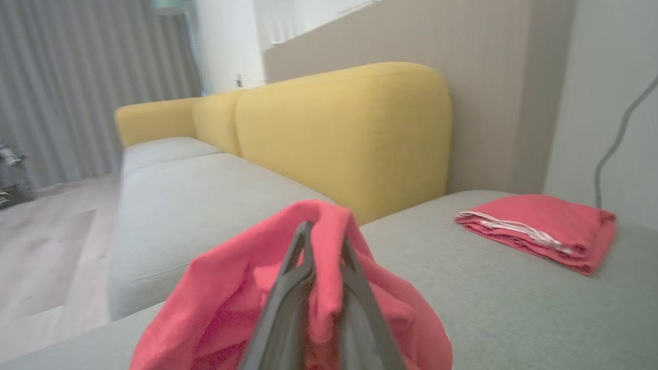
What is the depth value of the spot at pixel (42, 21)?
(A) 2529 millimeters
(B) 1427 millimeters
Answer:
(A) 2529 millimeters
Guess how far the spot at pixel (612, 102) is from the lens.
(A) 375 millimeters
(B) 677 millimeters
(C) 1222 millimeters
(D) 2205 millimeters
Answer:
(B) 677 millimeters
How far does the camera sit from the spot at pixel (573, 261)?
(A) 175 millimeters
(B) 753 millimeters
(C) 363 millimeters
(D) 84 millimeters
Answer:
(C) 363 millimeters
How far is the spot at pixel (42, 21) located from the spot at pixel (76, 311)?
(A) 3182 millimeters
(B) 5263 millimeters
Answer:
(A) 3182 millimeters
From where this photo was taken, how far away is the spot at pixel (202, 62)?
(A) 3052 millimeters
(B) 12510 millimeters
(C) 6179 millimeters
Answer:
(A) 3052 millimeters
With the spot at pixel (76, 311) as zero, what's the depth of the spot at pixel (87, 99)?
(A) 1057 millimeters
(B) 1955 millimeters
Answer:
(B) 1955 millimeters
Need depth of the spot at pixel (277, 99) from the camera.
(A) 1907 millimeters
(B) 1081 millimeters
Answer:
(B) 1081 millimeters
